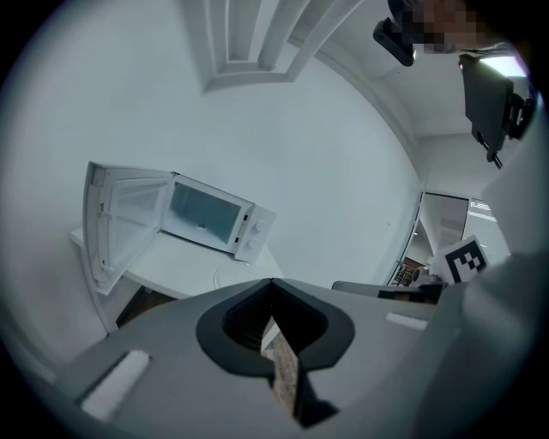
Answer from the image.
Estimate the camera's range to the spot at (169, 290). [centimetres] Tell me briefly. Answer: About 24.8 cm from the camera.
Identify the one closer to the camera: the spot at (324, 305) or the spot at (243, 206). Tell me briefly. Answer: The spot at (324, 305) is closest.
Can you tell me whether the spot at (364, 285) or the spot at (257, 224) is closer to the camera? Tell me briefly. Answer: Should be the spot at (364, 285).
